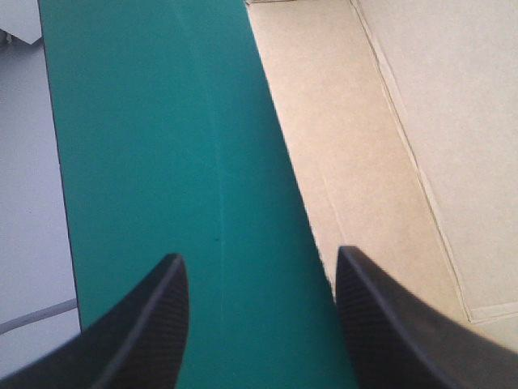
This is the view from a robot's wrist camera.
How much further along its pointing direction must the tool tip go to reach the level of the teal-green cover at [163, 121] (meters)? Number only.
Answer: 0.313
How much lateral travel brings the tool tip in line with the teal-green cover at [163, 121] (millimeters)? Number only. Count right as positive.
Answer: -96
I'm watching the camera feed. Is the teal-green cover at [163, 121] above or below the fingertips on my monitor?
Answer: above
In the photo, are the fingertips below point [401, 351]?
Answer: no
